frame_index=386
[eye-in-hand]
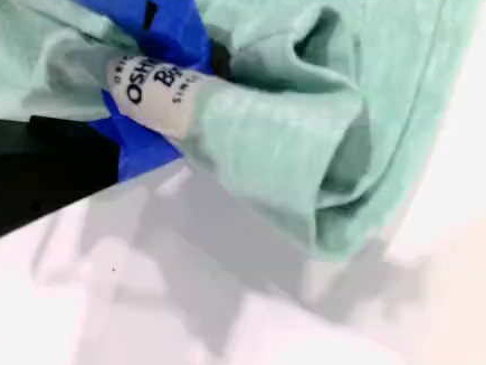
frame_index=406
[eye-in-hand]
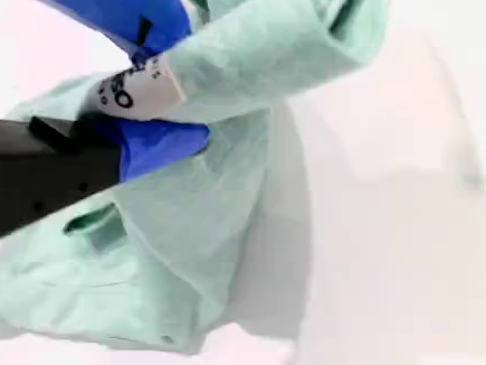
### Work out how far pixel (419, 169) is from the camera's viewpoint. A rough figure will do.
17 cm

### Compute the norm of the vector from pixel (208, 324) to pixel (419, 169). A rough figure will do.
10 cm

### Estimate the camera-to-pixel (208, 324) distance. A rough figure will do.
20 cm

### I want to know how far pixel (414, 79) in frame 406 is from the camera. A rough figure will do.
18 cm

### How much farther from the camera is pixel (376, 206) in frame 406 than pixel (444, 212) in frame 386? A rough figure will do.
8 cm

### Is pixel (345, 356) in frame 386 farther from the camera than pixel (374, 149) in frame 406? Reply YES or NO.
NO

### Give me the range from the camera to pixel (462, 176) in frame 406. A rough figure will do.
16 cm

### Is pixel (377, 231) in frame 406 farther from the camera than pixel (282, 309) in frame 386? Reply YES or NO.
YES

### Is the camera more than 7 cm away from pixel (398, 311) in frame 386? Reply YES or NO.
YES

